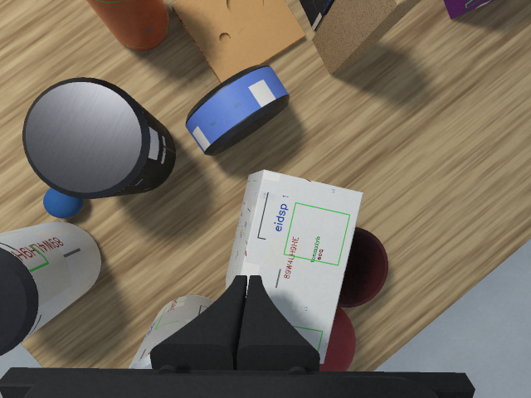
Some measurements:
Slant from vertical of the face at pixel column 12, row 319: 90 degrees
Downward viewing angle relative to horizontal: 83 degrees
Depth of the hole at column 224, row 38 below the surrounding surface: 4 millimetres
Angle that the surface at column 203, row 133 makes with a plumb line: 35 degrees
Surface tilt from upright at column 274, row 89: 49 degrees
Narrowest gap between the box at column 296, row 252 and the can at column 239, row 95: 31 millimetres
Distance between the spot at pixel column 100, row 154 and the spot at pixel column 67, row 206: 108 millimetres
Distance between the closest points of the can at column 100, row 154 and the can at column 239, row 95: 17 millimetres
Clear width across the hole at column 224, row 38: 10 millimetres
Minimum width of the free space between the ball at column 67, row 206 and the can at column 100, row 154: 20 millimetres
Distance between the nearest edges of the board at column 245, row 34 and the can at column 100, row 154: 66 millimetres
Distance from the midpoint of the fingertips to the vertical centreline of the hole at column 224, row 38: 175 millimetres
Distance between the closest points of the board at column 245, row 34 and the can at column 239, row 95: 14 millimetres
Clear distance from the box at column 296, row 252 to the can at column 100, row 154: 70 millimetres
